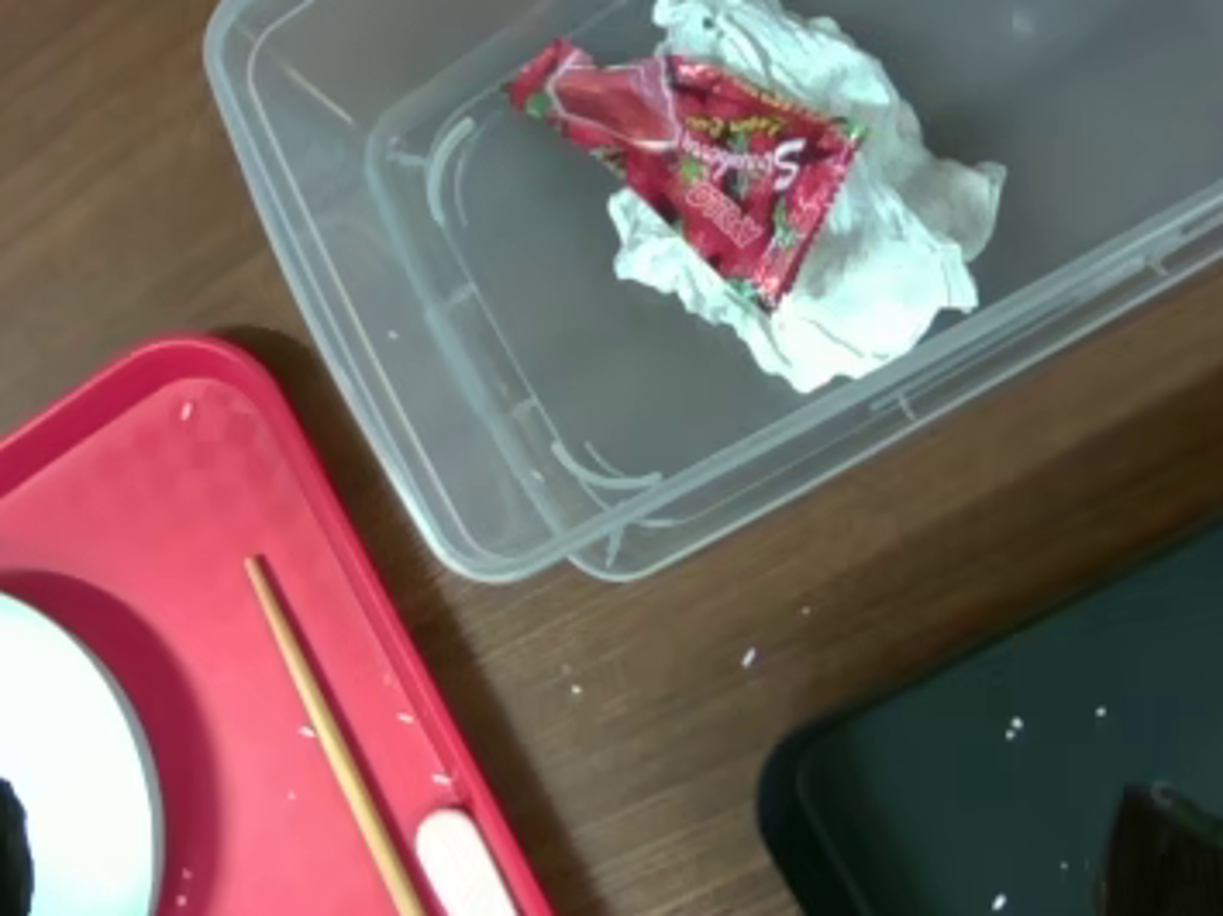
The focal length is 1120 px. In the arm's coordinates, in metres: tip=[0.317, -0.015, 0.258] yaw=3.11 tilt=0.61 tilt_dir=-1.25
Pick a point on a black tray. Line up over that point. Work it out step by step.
Black tray: pixel (935, 817)
Where the gripper would land: (763, 652)
Error right in the picture ≈ 0.051 m
Error up in the picture ≈ -0.047 m
Picture right, in the arm's axes = (cos(yaw), sin(yaw)) = (cos(3.11), sin(3.11)) = (-1.000, 0.032)
Picture up, in the arm's axes = (-sin(yaw), cos(yaw)) = (-0.032, -1.000)
Move = error right * picture right + error up * picture up = 0.051 * (-1.000, 0.032) + (-0.047) * (-0.032, -1.000) = (-0.049, 0.049) m
Target = tip + move = (0.317, -0.015) + (-0.049, 0.049) = (0.268, 0.034) m
Distance to move = sqrt((-0.049)^2 + 0.049^2) = 0.069 m
Already lined up (within 0.02 m)? 0.069 >= 0.02, so no
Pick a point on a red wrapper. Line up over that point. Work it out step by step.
Red wrapper: pixel (735, 163)
Where the gripper would land: (763, 652)
Error right in the picture ≈ -0.002 m
Error up in the picture ≈ 0.142 m
Picture right, in the arm's axes = (cos(yaw), sin(yaw)) = (cos(3.11), sin(3.11)) = (-1.000, 0.032)
Picture up, in the arm's axes = (-sin(yaw), cos(yaw)) = (-0.032, -1.000)
Move = error right * picture right + error up * picture up = -0.002 * (-1.000, 0.032) + 0.142 * (-0.032, -1.000) = (-0.003, -0.142) m
Target = tip + move = (0.317, -0.015) + (-0.003, -0.142) = (0.314, -0.157) m
Distance to move = sqrt((-0.003)^2 + (-0.142)^2) = 0.142 m
Already lined up (within 0.02 m)? 0.142 >= 0.02, so no
